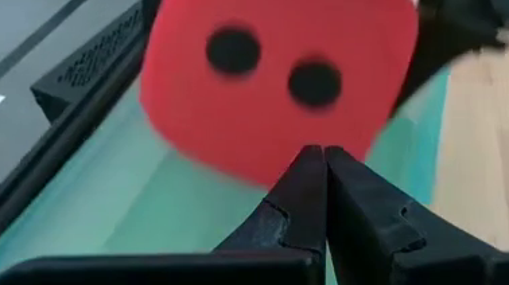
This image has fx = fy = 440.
Project the fingertip-to-red die vector onto the approach axis: how long is it? 3.3 cm
Would the tool's pointing direction hit within 1 cm of the red die? No
Report the translucent green tray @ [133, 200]'s offset above or below the gripper's aim line in the gripper's frame. 11.2 cm down
What's the depth to the translucent green tray? 28.2 cm
need to line the fingers up with the translucent green tray, which way, left or right? Left
